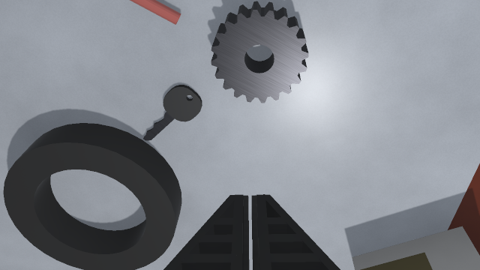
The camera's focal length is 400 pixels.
[INFO] L/R of the roll of tape at (110, 160) w.r.t. gripper: Left
[INFO] end effector lateral offset to the gear at (268, 34): 1.0 centimetres right
[INFO] side offset from the jaws to the key at (177, 108): 4.4 centimetres left
[INFO] required fingertip move to reach point (37, 47): 12.4 centimetres left / 0.6 centimetres up / 13.0 centimetres forward
[INFO] Image up/down needed from the tool axis for the gear at (268, 34): Up
